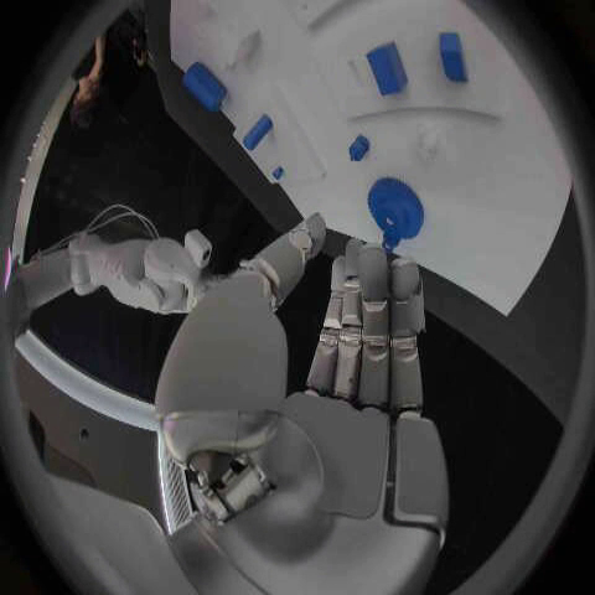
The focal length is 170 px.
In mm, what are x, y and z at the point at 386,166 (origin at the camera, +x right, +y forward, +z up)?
(77, 123, 94)

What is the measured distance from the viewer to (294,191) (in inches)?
11.48

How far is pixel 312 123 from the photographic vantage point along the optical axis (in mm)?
132

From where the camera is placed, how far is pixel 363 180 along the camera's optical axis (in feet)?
0.515

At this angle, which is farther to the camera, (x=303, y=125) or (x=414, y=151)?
(x=303, y=125)

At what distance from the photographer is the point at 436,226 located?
12.6cm

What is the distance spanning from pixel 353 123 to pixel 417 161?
0.185ft

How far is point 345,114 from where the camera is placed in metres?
0.101

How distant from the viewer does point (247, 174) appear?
0.366 m

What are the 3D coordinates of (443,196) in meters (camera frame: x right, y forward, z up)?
(0.116, 0.099, 0.066)

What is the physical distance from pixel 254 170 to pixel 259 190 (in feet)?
0.283

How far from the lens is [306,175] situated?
203 millimetres

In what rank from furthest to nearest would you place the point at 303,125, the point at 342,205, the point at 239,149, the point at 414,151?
the point at 239,149
the point at 342,205
the point at 303,125
the point at 414,151

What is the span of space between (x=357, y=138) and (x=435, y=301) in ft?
0.781

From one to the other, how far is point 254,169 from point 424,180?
32.5 cm

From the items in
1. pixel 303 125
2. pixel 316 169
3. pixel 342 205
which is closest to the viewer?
pixel 303 125

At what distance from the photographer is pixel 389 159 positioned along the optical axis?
114 millimetres

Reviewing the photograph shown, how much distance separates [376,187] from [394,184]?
0.065 feet

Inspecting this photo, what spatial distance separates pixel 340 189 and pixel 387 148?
0.095 m

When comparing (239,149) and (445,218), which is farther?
(239,149)

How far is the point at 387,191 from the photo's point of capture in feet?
0.428

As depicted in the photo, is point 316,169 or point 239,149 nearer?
point 316,169

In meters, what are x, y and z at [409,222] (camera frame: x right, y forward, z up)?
(0.104, 0.136, 0.059)
